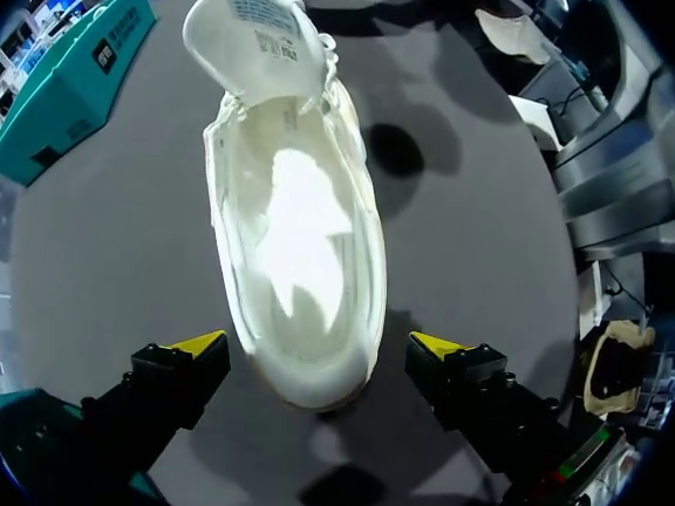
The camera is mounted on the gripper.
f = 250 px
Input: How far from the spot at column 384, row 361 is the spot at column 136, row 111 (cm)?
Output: roughly 41.2 cm
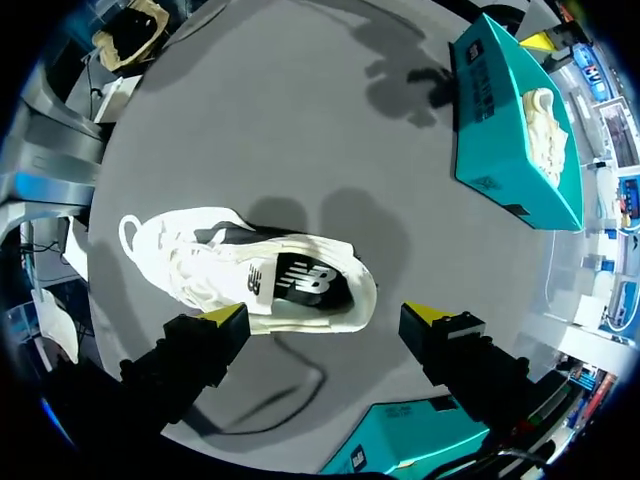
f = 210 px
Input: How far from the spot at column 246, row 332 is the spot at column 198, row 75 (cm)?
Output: roughly 37.9 cm
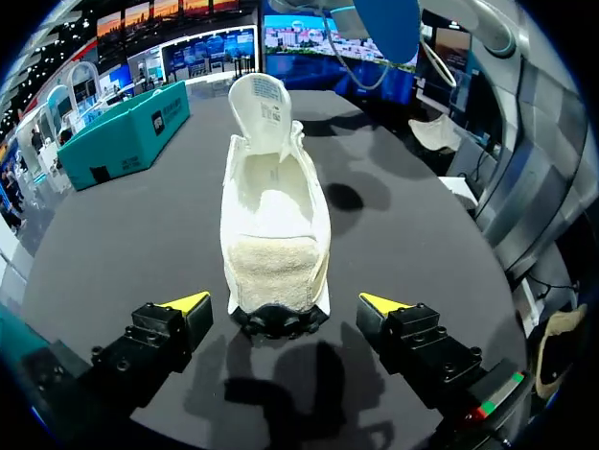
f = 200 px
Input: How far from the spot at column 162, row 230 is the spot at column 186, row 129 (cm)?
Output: roughly 40.0 cm
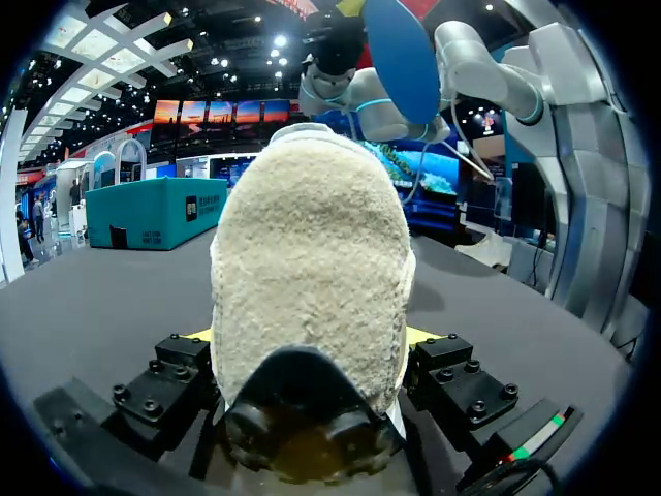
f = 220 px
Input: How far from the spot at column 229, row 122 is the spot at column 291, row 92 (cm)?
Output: roughly 166.7 cm
